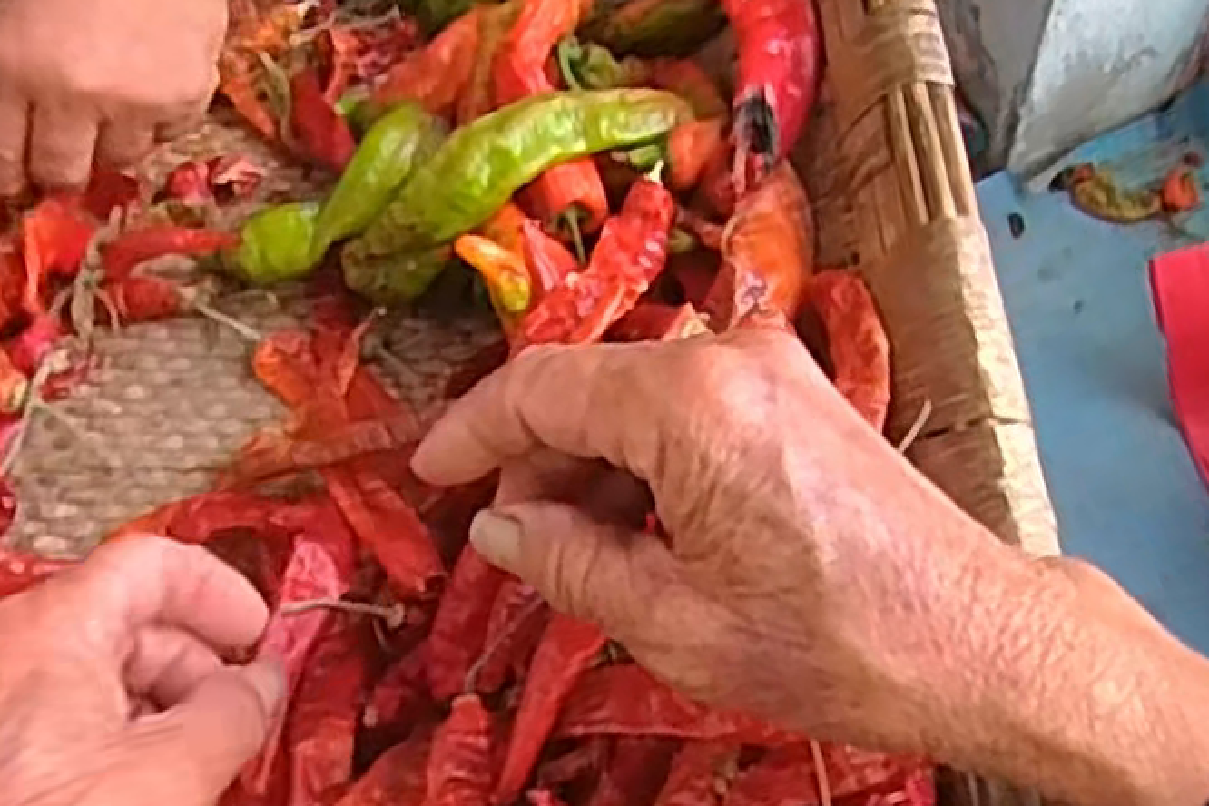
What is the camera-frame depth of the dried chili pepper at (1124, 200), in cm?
105.0
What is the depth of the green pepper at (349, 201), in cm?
45.5
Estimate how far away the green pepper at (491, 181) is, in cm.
43.1
